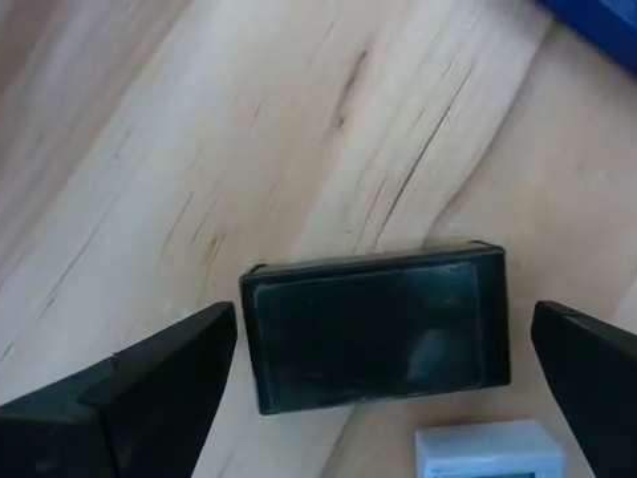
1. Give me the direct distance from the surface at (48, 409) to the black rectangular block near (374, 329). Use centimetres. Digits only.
6.2
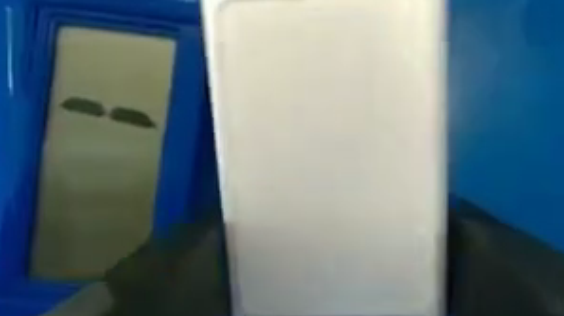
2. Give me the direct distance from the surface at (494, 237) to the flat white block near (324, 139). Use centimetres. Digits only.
2.9
